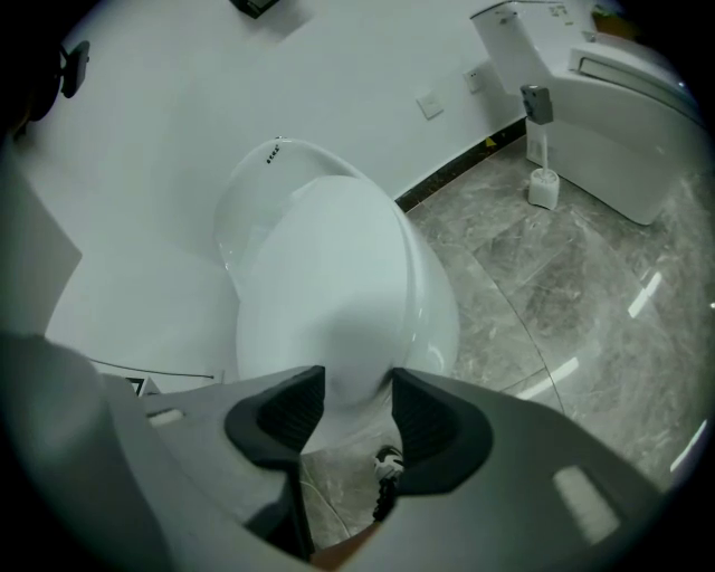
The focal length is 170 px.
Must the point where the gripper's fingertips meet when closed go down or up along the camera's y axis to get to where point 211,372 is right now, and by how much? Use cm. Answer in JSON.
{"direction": "down", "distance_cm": 33.4}

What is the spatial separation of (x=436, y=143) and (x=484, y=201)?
0.316 m

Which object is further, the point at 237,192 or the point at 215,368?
the point at 215,368

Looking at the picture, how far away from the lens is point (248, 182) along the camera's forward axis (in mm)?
348

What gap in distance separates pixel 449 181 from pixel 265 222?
818mm

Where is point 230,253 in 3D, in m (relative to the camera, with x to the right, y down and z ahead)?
(-0.358, -0.088, 0.409)

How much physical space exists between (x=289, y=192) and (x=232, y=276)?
0.902ft

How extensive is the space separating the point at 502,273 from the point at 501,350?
22.1 centimetres

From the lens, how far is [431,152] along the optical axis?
58.2 centimetres

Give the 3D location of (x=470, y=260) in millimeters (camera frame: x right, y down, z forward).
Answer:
(371, -76, 489)

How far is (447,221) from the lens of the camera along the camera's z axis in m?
0.614

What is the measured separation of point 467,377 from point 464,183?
777mm

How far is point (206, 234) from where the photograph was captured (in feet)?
2.164

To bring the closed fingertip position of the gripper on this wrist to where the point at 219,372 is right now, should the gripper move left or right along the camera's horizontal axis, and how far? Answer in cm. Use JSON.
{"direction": "left", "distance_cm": 60.7}

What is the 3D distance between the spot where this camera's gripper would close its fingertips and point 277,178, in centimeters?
44.5

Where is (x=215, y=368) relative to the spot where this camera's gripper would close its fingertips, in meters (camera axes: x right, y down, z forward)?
(-0.626, 0.322, 0.468)

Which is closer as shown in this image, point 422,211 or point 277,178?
point 277,178

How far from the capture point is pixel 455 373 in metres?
0.384

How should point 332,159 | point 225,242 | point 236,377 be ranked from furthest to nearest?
point 236,377, point 225,242, point 332,159

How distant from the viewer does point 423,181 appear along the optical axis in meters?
0.679

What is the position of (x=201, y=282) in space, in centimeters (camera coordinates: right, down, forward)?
(-83.5, -1.1, 71.8)

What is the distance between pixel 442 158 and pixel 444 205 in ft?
0.717

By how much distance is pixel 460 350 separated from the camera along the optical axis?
403mm

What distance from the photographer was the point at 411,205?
0.765 meters

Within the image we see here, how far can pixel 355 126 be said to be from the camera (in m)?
0.484

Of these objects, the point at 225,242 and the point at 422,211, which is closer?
the point at 225,242

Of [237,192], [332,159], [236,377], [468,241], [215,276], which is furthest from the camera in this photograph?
[215,276]
